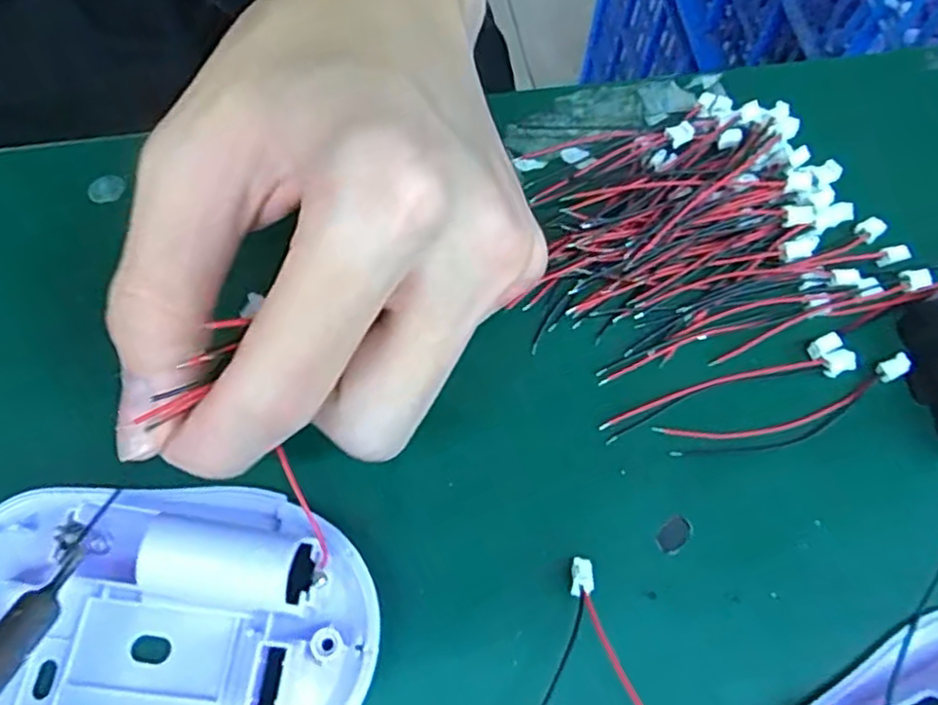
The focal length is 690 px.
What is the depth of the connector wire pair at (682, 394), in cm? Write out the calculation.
Edge pixels: (598, 428), (855, 352)
Actual size ~ 7.0 cm
Size in pixels = sqrt((855 - 598)**2 + (428 - 352)**2) = 268 px
Depth = focal length * actual size / size in pixels = 690 * 7.0 / 268 = 18.0 cm
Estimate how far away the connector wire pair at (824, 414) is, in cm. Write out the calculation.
Edge pixels: (661, 434), (909, 360)
Actual size ~ 6.7 cm
Size in pixels = sqrt((909 - 661)**2 + (434 - 360)**2) = 259 px
Depth = focal length * actual size / size in pixels = 690 * 6.7 / 259 = 17.8 cm
